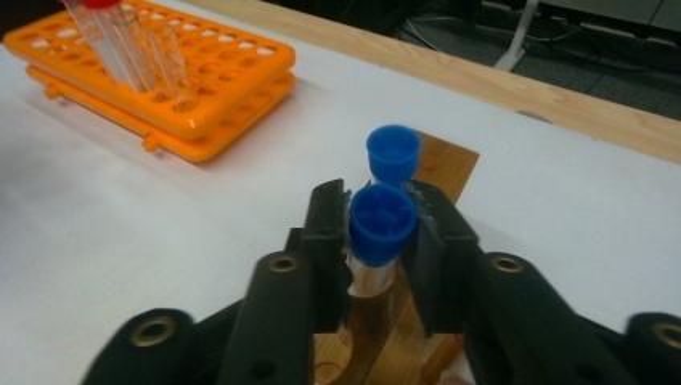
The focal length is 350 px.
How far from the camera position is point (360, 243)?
0.276ft

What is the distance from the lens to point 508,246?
0.22m

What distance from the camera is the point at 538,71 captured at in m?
1.48

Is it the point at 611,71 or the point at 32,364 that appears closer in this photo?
the point at 32,364

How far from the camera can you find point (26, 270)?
0.703 feet

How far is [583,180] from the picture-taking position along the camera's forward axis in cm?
25.5

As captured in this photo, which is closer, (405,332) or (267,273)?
(267,273)

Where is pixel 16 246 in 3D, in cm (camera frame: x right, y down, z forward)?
(-21.0, 3.5, 22.6)

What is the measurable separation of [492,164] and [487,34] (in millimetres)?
1712

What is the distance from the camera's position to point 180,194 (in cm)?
25.2

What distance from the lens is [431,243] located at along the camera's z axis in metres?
0.08

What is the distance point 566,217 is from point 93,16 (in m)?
0.33

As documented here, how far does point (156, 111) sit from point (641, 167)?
1.174ft

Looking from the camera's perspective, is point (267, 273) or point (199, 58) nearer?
point (267, 273)

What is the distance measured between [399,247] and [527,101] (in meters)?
0.33

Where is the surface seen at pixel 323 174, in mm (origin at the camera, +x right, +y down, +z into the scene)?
(-12, -13, 263)

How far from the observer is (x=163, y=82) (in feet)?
0.81

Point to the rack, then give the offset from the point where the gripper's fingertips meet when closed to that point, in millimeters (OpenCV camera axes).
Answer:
(448, 164), offset (38, -18, 37)

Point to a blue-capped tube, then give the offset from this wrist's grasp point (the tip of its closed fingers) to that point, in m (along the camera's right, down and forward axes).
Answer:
(383, 230), offset (0.002, 0.003, -0.024)
